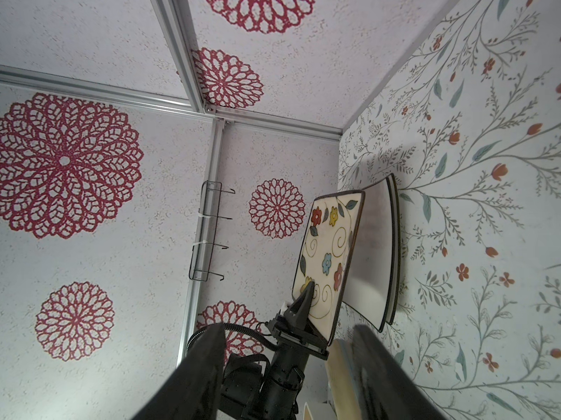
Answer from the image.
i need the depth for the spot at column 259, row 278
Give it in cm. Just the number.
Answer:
67.1
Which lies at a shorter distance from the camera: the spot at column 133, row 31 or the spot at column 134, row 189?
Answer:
spot at column 133, row 31
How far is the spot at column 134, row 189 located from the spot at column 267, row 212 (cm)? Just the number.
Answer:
36.2
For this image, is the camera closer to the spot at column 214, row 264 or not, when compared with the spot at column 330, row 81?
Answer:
No
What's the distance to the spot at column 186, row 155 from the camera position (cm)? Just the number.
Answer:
68.1
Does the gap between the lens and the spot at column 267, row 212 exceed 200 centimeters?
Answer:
No
